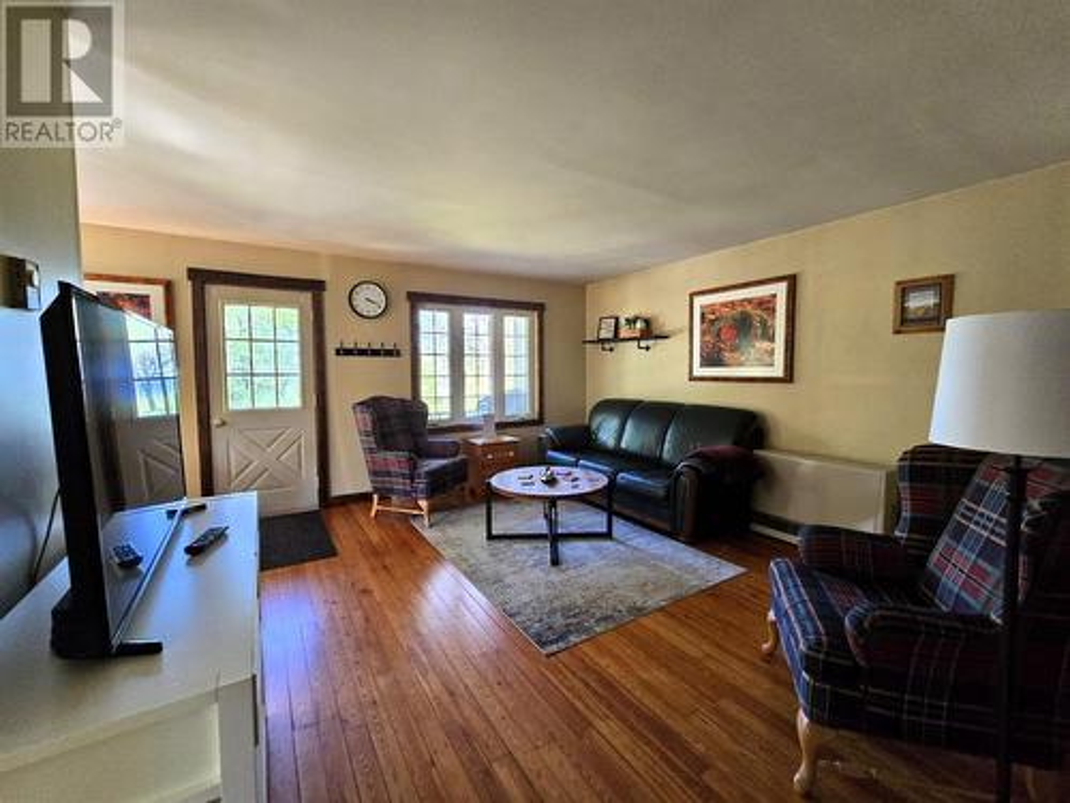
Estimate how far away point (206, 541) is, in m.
1.528
